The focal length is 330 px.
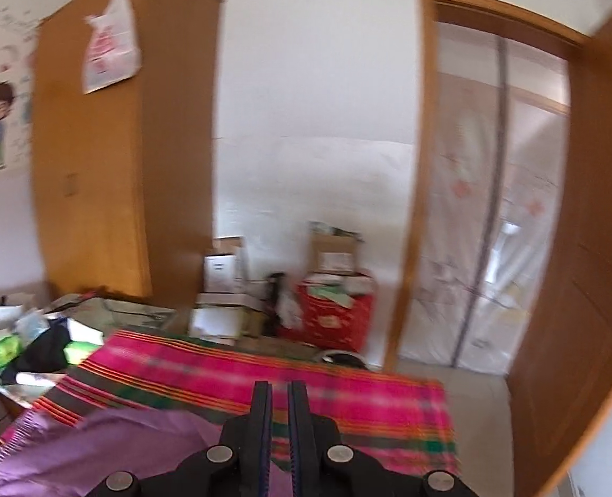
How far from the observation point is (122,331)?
0.694m

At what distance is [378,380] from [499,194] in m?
1.352

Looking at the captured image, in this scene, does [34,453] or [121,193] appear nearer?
[34,453]

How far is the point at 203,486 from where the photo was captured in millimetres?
55

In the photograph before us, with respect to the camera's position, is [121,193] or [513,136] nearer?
[121,193]

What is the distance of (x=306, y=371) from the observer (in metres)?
0.622

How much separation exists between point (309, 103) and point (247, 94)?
12.09 inches

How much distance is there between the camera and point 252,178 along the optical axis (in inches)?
60.43

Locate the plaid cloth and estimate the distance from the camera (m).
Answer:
(338, 399), 0.545 m

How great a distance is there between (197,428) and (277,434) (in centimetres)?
13.3

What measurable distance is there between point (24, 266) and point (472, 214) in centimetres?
236.3

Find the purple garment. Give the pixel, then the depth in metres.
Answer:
[73, 468], 0.300 metres

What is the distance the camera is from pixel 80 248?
3.934 ft

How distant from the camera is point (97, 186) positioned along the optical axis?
1081 millimetres

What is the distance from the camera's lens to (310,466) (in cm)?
6.9

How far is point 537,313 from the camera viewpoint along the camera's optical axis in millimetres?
1445

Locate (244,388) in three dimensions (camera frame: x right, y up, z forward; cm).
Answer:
(-11.3, -25.8, 55.2)

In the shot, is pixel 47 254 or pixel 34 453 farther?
pixel 47 254

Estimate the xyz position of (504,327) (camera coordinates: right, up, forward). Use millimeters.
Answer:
(1182, -405, 1615)
